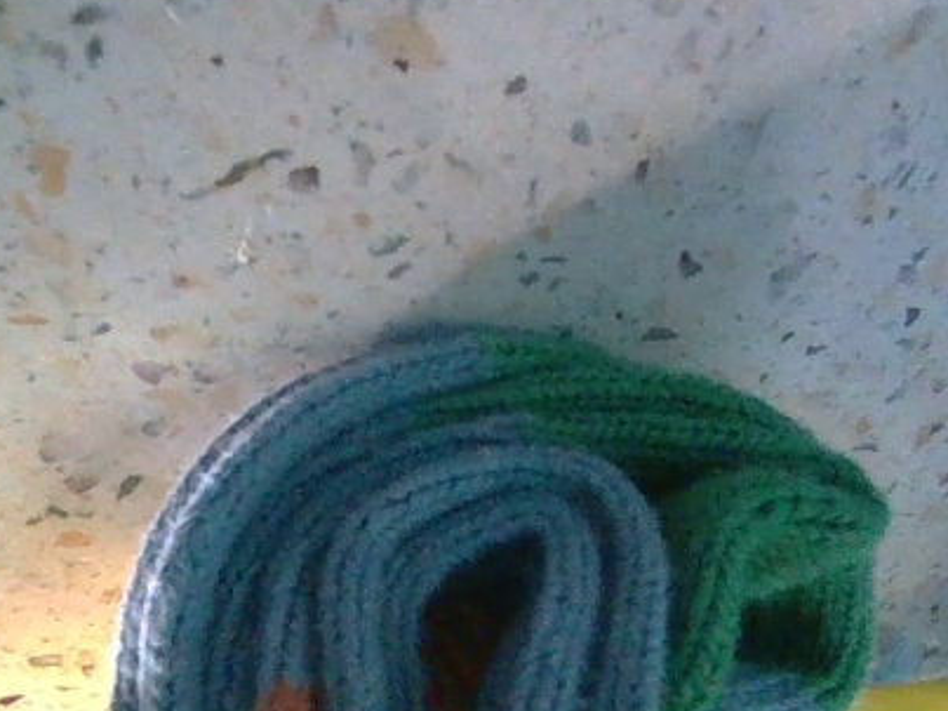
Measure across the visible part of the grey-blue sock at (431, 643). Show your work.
True span ~ 6.2 cm
Edge pixels: (118, 643), (871, 643)
Span in the image = 871 - 118 = 753 px
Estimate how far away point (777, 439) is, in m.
0.075
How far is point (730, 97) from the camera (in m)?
0.070
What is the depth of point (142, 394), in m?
0.073
